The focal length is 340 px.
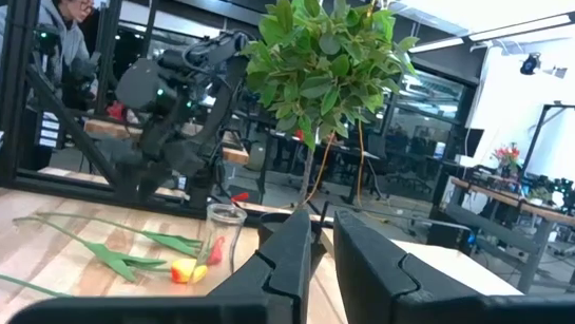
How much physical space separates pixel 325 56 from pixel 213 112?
0.920 feet

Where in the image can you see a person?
[61,24]

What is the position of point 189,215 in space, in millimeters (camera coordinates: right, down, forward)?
(-207, 114, 733)

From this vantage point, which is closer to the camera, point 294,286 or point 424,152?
point 294,286

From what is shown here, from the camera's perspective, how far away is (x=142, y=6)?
373.4 cm

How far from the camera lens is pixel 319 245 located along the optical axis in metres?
0.49

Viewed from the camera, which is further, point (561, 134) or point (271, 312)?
point (561, 134)

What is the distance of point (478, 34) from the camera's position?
14.810ft

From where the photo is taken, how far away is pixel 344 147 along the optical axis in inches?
187.72

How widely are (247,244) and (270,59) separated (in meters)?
0.37

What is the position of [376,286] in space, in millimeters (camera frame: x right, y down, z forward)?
(18, 25, 68)

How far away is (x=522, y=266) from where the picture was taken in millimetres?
2897

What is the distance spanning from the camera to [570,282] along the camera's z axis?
2.89 meters

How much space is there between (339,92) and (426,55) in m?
5.26

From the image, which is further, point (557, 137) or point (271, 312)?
point (557, 137)

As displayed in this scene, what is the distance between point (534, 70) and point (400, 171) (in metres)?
2.24

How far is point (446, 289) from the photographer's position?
5.9 cm

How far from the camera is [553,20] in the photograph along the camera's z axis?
3.72 metres
